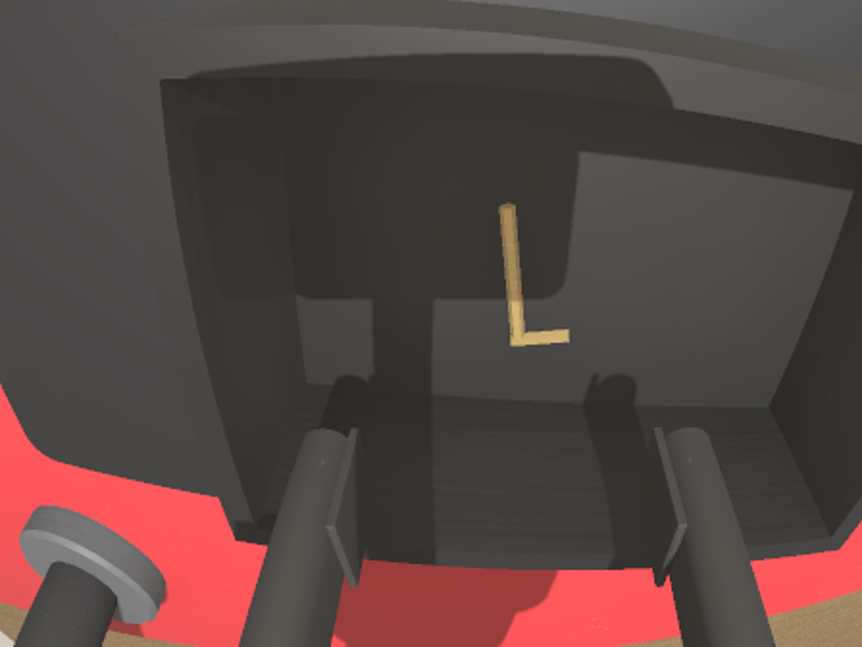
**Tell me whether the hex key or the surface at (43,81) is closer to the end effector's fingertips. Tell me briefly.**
Closer one's the hex key.

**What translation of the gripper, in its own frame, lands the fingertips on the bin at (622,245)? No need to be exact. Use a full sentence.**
3 centimetres right, 3 centimetres up and 5 centimetres forward to get there.

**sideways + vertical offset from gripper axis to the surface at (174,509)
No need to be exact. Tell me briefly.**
Move 15 centimetres left and 10 centimetres down.

